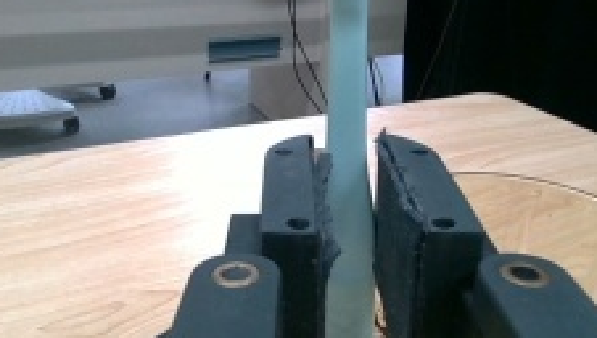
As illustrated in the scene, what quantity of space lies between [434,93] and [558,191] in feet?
4.514

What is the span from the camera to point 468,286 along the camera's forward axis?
79mm

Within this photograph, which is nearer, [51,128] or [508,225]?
[508,225]

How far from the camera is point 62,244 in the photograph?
30.2 centimetres

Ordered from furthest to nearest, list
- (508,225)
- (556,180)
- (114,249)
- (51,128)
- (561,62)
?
(51,128)
(561,62)
(556,180)
(114,249)
(508,225)

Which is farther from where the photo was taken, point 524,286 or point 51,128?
point 51,128

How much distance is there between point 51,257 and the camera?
0.957ft

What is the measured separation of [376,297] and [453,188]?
2.8cm

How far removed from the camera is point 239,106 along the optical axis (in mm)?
2096

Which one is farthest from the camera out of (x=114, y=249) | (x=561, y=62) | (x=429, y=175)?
(x=561, y=62)

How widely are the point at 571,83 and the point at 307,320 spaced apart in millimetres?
1436

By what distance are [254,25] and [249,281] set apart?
146.1 centimetres

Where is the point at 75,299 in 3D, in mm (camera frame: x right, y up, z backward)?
(-103, -60, -264)

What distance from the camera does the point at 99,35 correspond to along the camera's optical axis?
1.329 meters

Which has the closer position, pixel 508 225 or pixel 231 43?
pixel 508 225

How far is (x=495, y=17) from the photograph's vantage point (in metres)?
1.403

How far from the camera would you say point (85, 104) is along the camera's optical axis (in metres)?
2.040

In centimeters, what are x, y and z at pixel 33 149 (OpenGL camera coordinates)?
(-80.1, 6.0, -171.0)

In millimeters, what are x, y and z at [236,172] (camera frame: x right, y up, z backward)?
(-42, -3, -389)

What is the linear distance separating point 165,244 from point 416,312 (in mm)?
243

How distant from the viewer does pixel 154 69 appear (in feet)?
4.652

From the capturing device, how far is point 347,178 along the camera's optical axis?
98 millimetres

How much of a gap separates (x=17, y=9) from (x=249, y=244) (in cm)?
134.8
